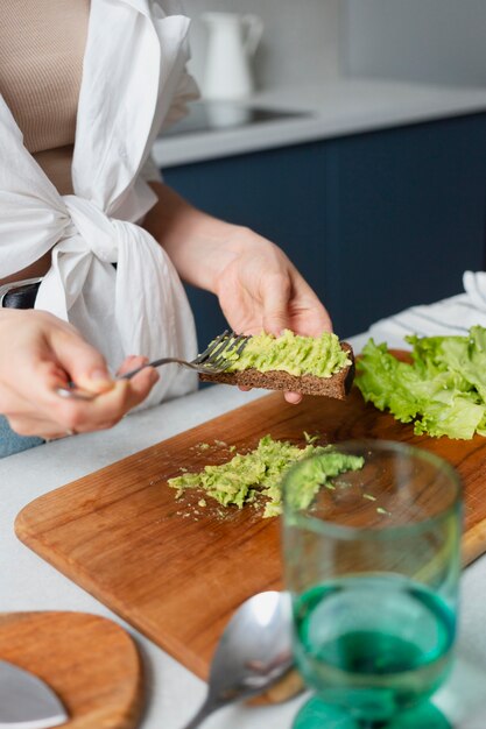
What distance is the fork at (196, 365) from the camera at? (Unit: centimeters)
113.9

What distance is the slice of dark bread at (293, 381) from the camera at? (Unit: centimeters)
113.5

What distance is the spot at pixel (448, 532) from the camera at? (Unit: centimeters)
81.7

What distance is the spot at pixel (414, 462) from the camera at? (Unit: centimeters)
90.4

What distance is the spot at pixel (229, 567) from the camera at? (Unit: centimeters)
99.0

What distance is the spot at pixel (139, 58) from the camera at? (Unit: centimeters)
127.0

